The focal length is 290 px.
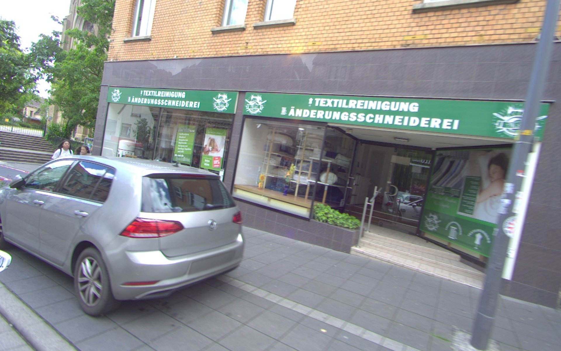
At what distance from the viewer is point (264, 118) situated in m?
7.04

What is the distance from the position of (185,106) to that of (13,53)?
406 cm

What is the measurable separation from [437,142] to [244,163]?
459cm

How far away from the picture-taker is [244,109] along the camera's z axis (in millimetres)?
7331

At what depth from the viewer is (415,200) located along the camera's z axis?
10937 millimetres

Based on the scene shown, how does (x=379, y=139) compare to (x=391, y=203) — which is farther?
(x=391, y=203)

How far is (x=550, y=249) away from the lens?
428 centimetres

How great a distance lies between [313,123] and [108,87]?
8659 millimetres

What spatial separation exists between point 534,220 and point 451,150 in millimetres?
2456

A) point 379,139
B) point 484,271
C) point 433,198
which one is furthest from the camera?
point 379,139

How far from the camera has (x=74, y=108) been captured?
18.7 meters

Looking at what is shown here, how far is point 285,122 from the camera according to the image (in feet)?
22.0

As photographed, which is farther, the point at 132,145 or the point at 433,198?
the point at 132,145

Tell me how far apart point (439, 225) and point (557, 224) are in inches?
93.0

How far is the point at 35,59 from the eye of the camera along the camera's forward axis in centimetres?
638

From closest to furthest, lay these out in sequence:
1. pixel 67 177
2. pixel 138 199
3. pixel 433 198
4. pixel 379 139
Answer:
1. pixel 138 199
2. pixel 67 177
3. pixel 433 198
4. pixel 379 139

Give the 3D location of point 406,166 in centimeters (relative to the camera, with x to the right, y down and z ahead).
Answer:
(497, -66, 1147)

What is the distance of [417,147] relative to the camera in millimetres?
7279

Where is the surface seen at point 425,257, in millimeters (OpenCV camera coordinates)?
(2821, 1405, 5660)

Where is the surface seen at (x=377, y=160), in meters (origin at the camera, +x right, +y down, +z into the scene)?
(4.32, -1.01, 13.07)

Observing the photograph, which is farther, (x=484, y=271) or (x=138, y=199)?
(x=484, y=271)

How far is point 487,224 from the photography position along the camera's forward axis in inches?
210

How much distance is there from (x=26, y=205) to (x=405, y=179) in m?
11.3
